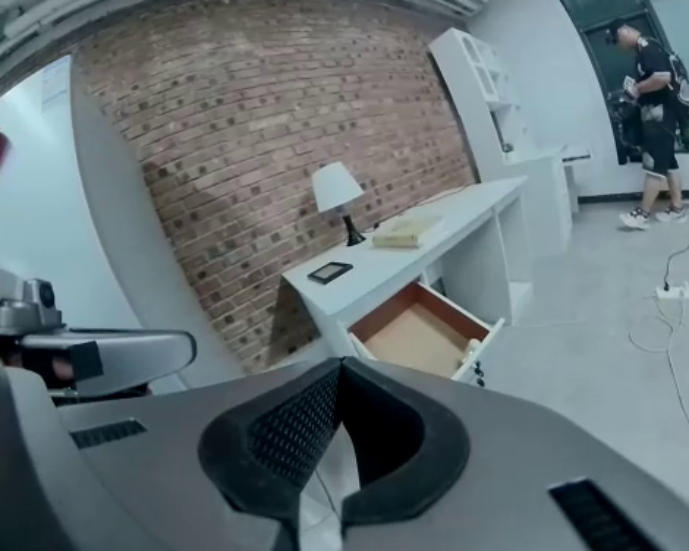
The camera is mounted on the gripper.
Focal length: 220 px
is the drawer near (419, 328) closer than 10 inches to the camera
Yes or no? no
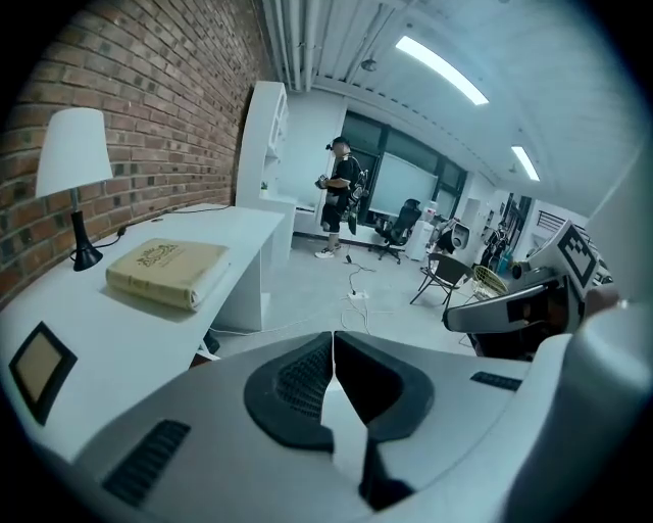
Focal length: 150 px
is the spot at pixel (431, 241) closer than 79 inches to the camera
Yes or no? no
